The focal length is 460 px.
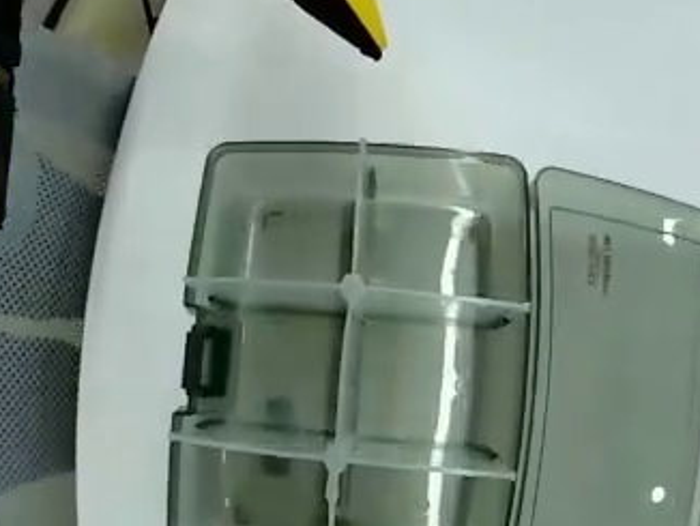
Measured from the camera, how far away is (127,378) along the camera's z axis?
18.8cm

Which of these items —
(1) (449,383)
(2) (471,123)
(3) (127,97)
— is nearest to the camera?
(1) (449,383)

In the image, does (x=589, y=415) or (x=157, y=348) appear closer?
(x=589, y=415)

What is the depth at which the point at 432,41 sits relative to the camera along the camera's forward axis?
0.222 m

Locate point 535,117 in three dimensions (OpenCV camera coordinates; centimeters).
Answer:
(9.1, -7.6, 20.6)

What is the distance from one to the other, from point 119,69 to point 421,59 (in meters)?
0.170

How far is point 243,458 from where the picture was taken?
174 mm

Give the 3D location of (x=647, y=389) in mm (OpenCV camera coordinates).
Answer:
(118, 43, 146)

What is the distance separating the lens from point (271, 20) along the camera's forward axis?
0.235 metres

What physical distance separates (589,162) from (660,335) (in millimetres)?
91

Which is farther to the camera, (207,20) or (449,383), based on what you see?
(207,20)

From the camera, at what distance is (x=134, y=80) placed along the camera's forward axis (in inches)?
9.34

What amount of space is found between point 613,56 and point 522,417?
0.708ft

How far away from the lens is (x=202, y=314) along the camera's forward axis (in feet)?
0.491

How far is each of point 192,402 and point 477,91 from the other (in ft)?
0.628

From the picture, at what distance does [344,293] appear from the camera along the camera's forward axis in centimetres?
13.8

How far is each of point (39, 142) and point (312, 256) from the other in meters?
0.165

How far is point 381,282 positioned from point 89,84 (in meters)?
0.197

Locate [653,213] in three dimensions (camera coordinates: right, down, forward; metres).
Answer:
(0.126, -0.027, 0.159)

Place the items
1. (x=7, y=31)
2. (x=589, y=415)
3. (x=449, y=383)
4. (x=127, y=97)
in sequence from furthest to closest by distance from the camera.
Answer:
(x=127, y=97) > (x=449, y=383) > (x=589, y=415) > (x=7, y=31)

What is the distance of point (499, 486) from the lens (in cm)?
14.0

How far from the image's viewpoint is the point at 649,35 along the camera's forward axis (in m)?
0.220
